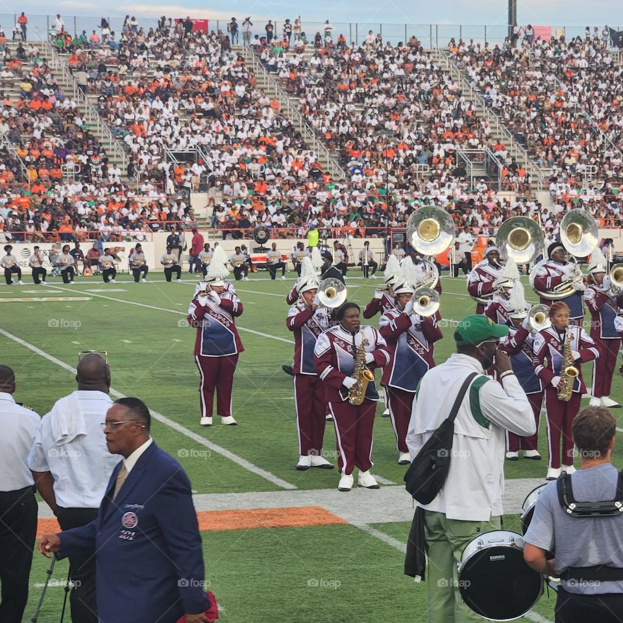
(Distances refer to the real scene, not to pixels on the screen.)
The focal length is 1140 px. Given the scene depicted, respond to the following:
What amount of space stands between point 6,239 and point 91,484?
33.0 meters

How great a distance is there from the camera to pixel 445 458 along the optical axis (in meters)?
5.82

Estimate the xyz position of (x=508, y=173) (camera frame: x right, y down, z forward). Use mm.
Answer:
(8422, -5897, 48750)

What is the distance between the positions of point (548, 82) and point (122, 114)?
21.5m

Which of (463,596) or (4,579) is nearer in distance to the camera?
(463,596)

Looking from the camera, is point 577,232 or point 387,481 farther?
point 577,232

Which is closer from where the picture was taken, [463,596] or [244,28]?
[463,596]

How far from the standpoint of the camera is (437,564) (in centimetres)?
596

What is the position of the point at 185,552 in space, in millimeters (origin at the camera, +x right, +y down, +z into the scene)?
(-512, 977, 4621)

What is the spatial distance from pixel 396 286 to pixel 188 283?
23.1 meters

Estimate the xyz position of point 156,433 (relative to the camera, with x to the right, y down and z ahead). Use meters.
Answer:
(-1.75, 1.37, 12.86)

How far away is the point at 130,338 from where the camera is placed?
2141 centimetres

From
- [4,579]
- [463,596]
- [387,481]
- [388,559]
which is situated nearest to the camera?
[463,596]

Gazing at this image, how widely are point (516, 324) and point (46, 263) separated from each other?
28344mm

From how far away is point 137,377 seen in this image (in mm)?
16891

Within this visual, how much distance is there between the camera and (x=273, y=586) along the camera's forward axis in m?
7.47

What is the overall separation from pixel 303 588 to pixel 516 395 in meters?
2.37

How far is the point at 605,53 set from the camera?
5869 centimetres

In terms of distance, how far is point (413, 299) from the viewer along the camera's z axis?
1182 centimetres

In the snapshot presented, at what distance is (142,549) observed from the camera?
4.69 m

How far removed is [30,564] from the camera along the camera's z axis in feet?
21.2

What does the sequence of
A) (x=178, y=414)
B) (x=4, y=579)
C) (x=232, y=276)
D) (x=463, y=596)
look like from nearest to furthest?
(x=463, y=596) < (x=4, y=579) < (x=178, y=414) < (x=232, y=276)

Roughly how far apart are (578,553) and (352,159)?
4404 cm
